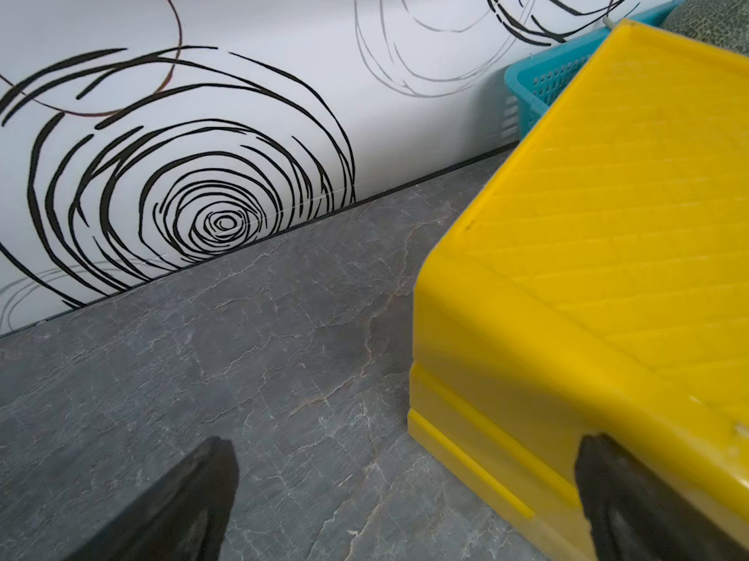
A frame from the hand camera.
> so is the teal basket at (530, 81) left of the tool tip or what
Nope
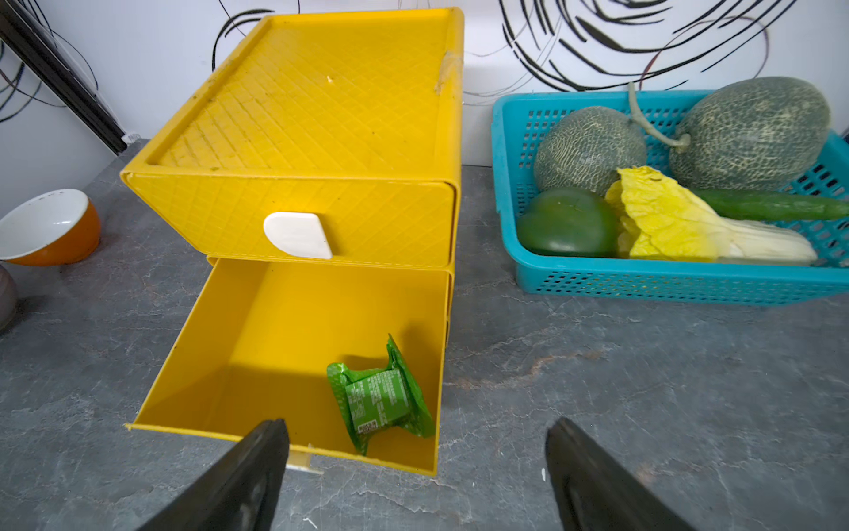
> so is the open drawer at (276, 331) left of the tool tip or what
Yep
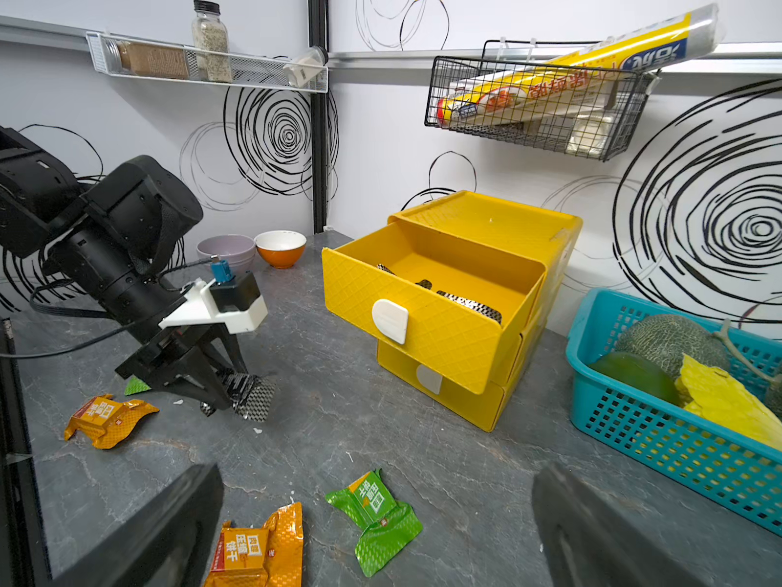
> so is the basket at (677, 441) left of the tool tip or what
Nope
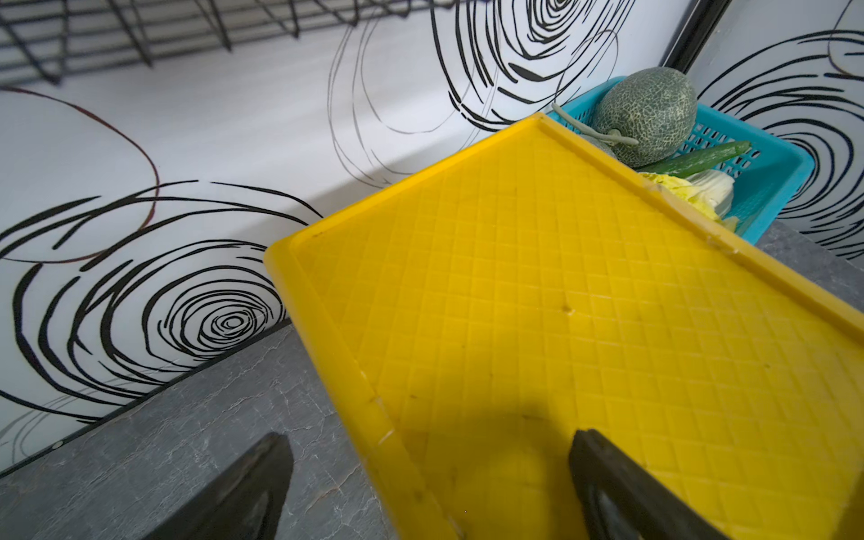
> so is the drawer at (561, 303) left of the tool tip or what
Nope
